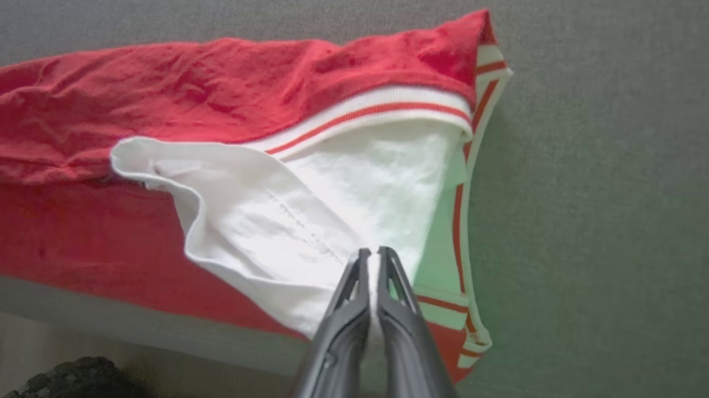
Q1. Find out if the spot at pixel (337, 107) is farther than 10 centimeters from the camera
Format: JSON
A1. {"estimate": true}

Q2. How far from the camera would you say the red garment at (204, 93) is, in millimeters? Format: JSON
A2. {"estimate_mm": 188}

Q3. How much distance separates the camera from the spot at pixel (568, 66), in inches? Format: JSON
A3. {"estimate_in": 6.4}

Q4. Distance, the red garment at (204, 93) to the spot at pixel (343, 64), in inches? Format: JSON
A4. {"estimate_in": 3.2}

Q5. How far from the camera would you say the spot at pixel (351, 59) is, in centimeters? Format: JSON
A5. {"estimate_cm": 16.5}

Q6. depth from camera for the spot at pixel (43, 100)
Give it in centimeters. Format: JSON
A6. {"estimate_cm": 20.4}

